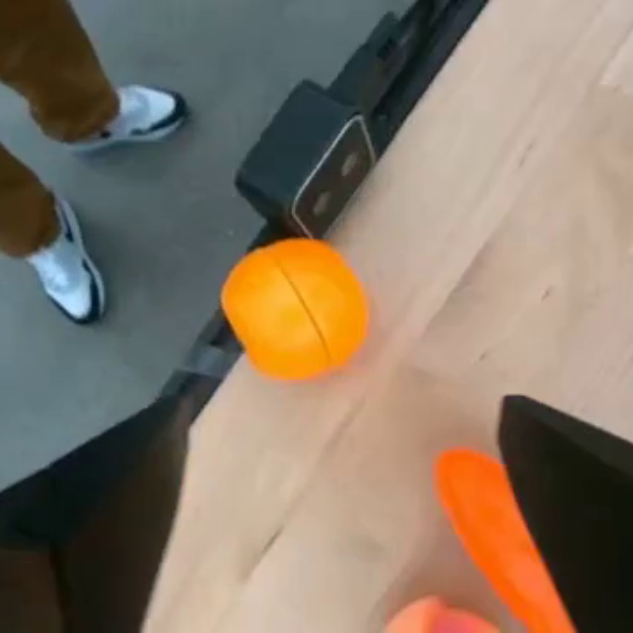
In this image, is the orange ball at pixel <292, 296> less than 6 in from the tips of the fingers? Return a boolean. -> true
